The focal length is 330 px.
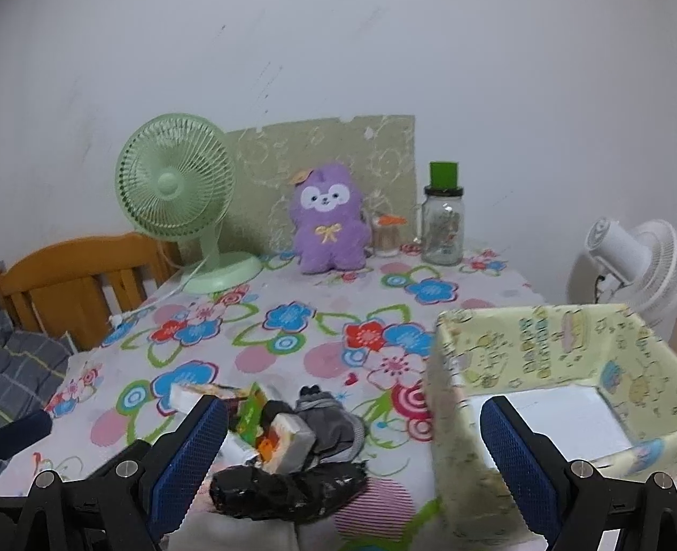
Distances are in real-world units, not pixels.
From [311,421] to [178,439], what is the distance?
17.8cm

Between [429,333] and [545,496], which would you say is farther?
[429,333]

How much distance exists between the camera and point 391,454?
0.233m

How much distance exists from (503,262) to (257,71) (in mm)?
633

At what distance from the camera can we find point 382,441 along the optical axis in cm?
24.9

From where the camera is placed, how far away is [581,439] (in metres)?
0.197

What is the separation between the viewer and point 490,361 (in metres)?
0.245

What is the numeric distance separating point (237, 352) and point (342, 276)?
0.249m

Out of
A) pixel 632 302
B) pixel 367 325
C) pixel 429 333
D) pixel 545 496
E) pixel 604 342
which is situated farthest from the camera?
pixel 632 302

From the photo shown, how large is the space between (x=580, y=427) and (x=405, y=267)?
413 mm

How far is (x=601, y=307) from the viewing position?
0.732 ft

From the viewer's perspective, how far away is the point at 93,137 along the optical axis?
0.617m

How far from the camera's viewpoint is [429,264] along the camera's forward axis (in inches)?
23.33

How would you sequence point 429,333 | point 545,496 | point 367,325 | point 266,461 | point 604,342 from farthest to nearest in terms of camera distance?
point 367,325, point 429,333, point 604,342, point 266,461, point 545,496

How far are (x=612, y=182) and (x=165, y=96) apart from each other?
111.4 cm

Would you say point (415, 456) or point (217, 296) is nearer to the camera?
point (415, 456)

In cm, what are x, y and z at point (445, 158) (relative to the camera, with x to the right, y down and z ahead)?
(22.3, -25.4, 64.6)

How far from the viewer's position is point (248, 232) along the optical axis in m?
0.722

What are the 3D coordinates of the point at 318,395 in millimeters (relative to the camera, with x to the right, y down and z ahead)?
(-18, 99, 262)

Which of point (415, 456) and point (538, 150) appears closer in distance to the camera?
point (415, 456)

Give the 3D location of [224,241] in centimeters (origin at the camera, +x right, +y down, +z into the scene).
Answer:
(-26.3, -8.2, 73.0)

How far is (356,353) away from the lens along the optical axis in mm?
368

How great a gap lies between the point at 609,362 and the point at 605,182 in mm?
673
